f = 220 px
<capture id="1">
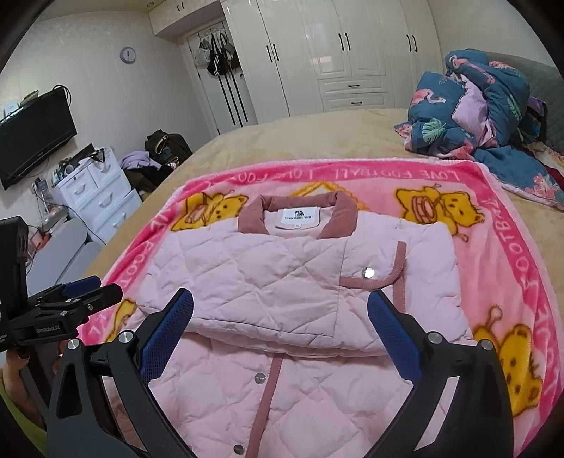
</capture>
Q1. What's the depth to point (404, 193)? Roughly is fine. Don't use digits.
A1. Four hundred forty-three millimetres.

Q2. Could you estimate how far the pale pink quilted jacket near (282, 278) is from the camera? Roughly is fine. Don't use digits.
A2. Two hundred sixty-five millimetres.

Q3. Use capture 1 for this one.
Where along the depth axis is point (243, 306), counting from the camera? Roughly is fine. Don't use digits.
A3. Two hundred forty-four millimetres.

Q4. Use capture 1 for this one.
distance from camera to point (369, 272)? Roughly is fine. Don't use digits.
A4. Two hundred thirty-six millimetres.

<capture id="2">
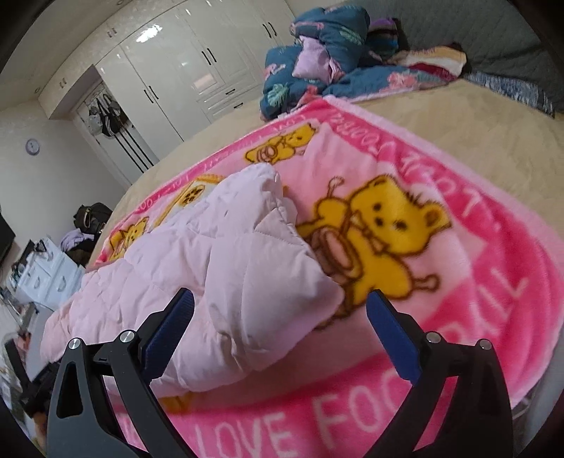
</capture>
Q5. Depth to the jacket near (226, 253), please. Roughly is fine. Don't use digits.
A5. One hundred fifty-three millimetres.

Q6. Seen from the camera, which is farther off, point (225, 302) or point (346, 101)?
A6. Point (346, 101).

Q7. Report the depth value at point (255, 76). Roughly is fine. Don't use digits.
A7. Two thousand ninety-two millimetres.

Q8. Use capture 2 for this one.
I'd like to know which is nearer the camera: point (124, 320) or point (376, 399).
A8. Point (376, 399).

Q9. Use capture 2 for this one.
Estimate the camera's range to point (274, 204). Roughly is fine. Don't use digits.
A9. One hundred sixty-one millimetres.

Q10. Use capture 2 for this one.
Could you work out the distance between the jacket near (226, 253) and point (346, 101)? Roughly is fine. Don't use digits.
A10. Six hundred thirty-four millimetres.

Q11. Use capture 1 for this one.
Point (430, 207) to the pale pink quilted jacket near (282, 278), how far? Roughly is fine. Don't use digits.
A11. Three hundred sixty-five millimetres.

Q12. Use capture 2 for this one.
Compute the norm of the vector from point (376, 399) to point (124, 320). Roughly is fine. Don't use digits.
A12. Two hundred fifty-six millimetres.

